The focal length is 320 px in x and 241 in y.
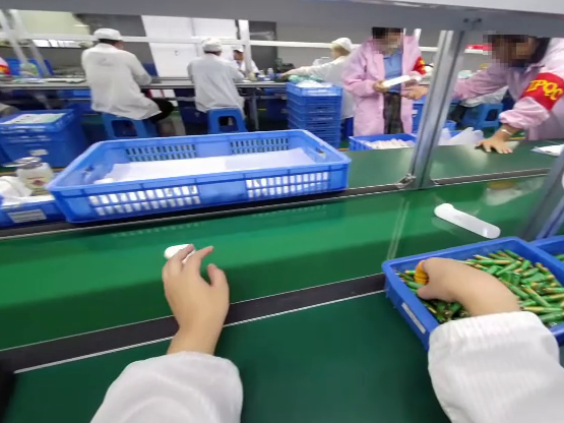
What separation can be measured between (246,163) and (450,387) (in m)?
0.931

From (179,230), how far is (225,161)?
38.0cm

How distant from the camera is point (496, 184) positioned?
139.0 centimetres

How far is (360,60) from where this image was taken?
5.488ft

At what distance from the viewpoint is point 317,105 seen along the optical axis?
119.14 inches

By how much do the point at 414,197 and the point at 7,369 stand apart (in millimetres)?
840

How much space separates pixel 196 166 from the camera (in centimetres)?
100.6

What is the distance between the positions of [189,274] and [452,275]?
0.998ft

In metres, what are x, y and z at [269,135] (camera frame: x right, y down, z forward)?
(-0.034, -0.331, 1.046)

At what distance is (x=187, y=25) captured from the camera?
422.4 cm

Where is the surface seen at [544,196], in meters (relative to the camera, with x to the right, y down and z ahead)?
(0.411, -0.030, 0.441)

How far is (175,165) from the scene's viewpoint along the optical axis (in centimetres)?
101.5

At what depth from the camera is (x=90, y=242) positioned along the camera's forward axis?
73.5 centimetres

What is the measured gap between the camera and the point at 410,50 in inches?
65.15

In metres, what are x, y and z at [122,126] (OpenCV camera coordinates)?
(-1.670, -1.207, 3.647)

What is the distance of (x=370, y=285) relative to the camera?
18.68 inches

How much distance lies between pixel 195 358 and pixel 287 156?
2.827 ft
